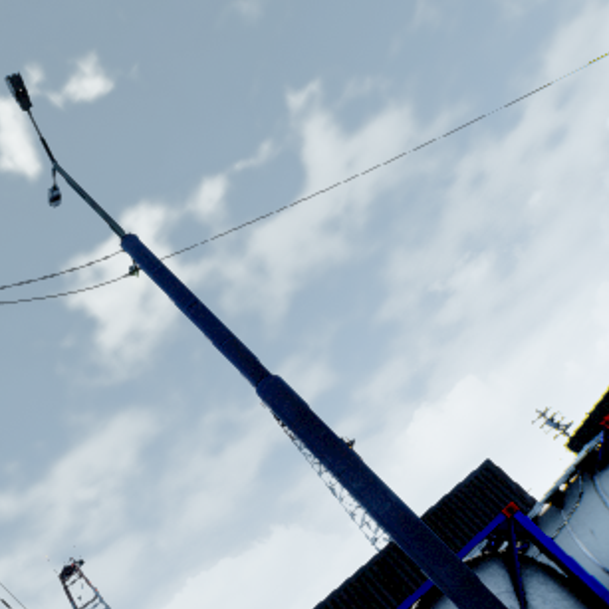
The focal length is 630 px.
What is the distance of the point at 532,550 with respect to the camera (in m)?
13.5

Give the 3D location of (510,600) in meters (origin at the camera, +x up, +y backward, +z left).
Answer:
(-3.79, -8.00, -2.58)

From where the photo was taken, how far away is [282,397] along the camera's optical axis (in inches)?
240

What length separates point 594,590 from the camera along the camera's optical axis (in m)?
8.08

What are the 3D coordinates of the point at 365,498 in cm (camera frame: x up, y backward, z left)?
(-175, -552, -52)

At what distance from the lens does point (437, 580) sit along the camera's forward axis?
202 inches

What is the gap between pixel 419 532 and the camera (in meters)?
5.29

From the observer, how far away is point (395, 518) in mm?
5371

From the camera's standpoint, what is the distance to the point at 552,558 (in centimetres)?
844

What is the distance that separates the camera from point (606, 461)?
10.8 meters

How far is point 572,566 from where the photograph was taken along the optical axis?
27.1 feet
